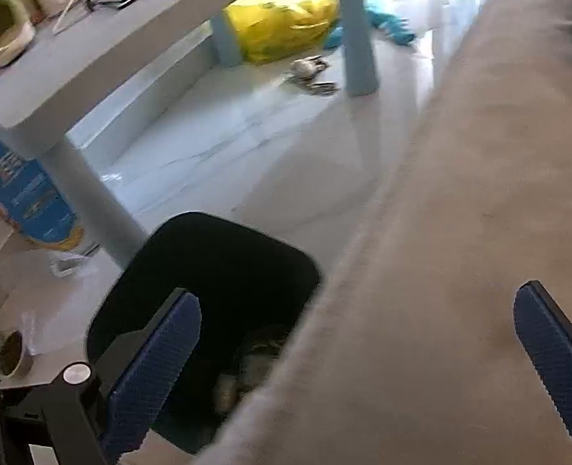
(1) Is the spot at [162, 443] more distant from the camera than 26 centimetres?
Solution: Yes.
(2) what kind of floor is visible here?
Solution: A pale, smooth, shiny floor.
(3) Compute the depth of the point at pixel [455, 256] in camera coordinates.
Solution: I'd say 16.4 centimetres.
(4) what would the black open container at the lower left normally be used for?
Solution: It would normally be used for holding things, such as trash or loose items.
(5) Range to the spot at [78, 47]?
Solution: Somewhere near 40.8 centimetres.
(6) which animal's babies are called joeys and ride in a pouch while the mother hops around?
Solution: Kangaroos have babies called joeys that ride in the mother's pouch.
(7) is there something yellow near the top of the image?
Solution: Yes, a shiny yellow item.
